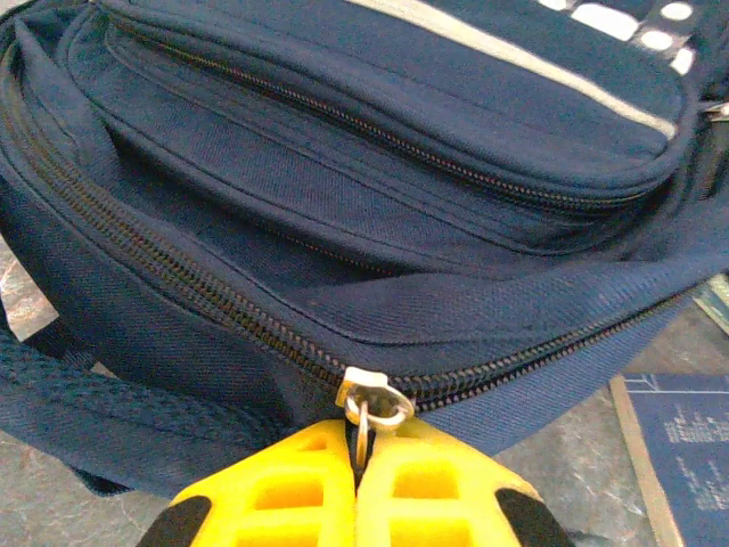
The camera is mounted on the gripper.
> What distance is the spot at (x=499, y=317) from the camera at? I need it in centimetres.
9.7 cm
> What distance is the backpack located at (x=343, y=171) from the camera at? I need it in centimetres.
13.3 cm
> What distance is the spot at (x=107, y=394) from the camera at? I need it in centimetres.
11.1 cm
> What distance is the spot at (x=96, y=448) from the camera at? I need it in centimetres.
10.7 cm
